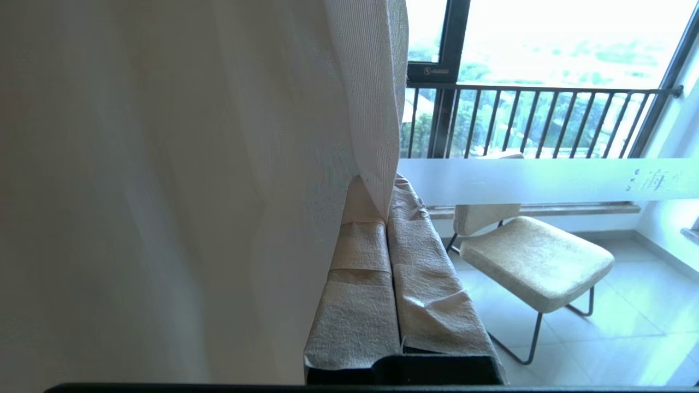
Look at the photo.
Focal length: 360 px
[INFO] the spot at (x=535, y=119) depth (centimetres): 211
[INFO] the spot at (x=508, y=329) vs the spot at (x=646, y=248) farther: spot at (x=646, y=248)
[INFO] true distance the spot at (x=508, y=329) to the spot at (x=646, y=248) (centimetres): 136
